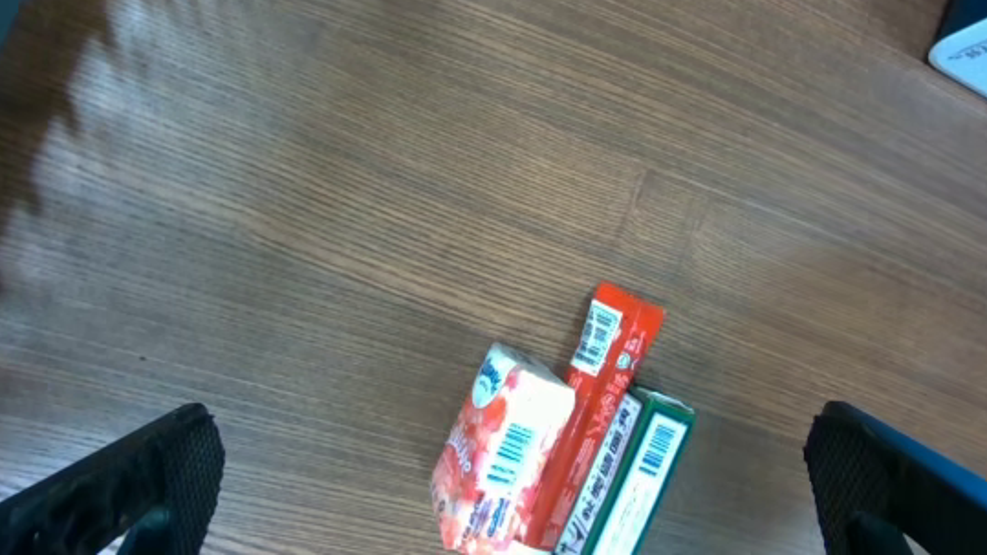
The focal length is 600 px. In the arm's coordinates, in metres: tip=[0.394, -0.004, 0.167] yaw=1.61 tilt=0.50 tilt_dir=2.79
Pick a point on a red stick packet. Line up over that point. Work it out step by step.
Red stick packet: pixel (623, 323)
Spot straight below the gripper: (434, 302)
Offset right in the picture ≈ 0.089 m
Offset up in the picture ≈ -0.010 m
Picture right, in the arm's axes = (cos(yaw), sin(yaw)) = (cos(1.61), sin(1.61)) = (-0.039, 0.999)
Picture up, in the arm's axes = (-sin(yaw), cos(yaw)) = (-0.999, -0.039)
Move = offset right × picture right + offset up × picture up = 0.089 × (-0.039, 0.999) + (-0.010) × (-0.999, -0.039) = (0.007, 0.089) m
New position = tip + move = (0.394, -0.004) + (0.007, 0.089) = (0.401, 0.085) m
Length of the move = √(0.007² + 0.089²) = 0.089 m
Lined up before the move (within 0.02 m)? 0.089 ≥ 0.02, so no
